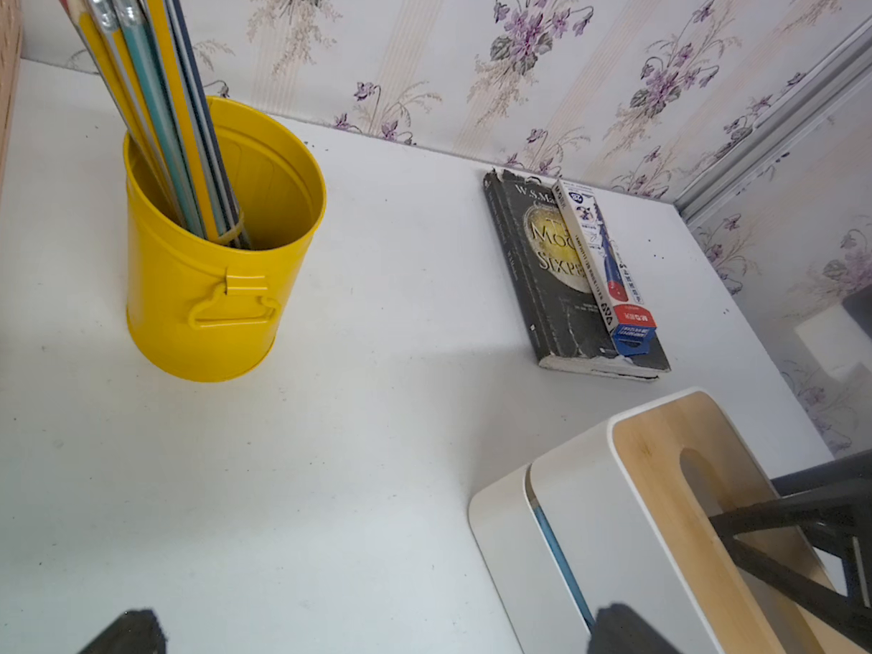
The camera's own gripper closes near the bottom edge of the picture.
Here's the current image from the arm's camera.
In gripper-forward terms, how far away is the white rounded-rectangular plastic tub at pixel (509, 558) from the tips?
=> Roughly 5.7 inches.
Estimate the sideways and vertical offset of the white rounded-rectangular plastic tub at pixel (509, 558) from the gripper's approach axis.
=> Right by 3.1 inches, down by 5.7 inches.
